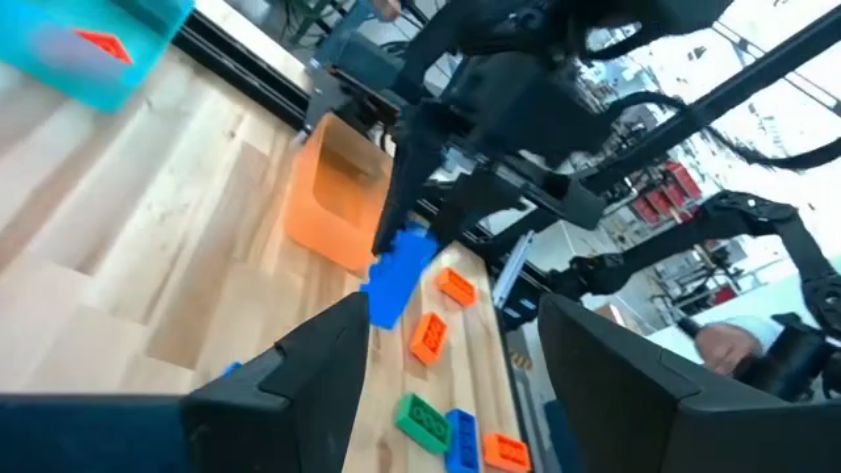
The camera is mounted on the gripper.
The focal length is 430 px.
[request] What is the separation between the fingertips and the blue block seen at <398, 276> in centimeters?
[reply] 17.5 cm
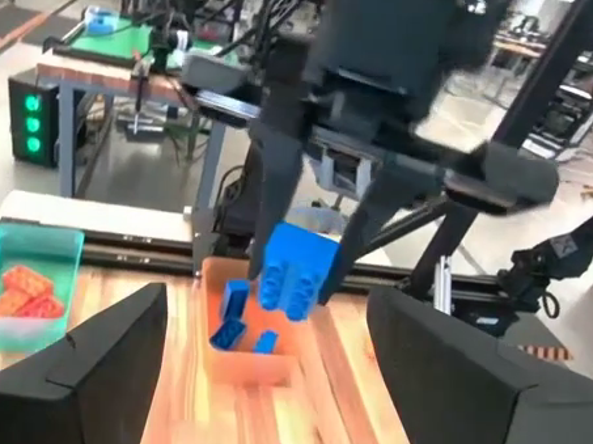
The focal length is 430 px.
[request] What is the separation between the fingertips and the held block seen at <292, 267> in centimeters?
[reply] 12.6 cm
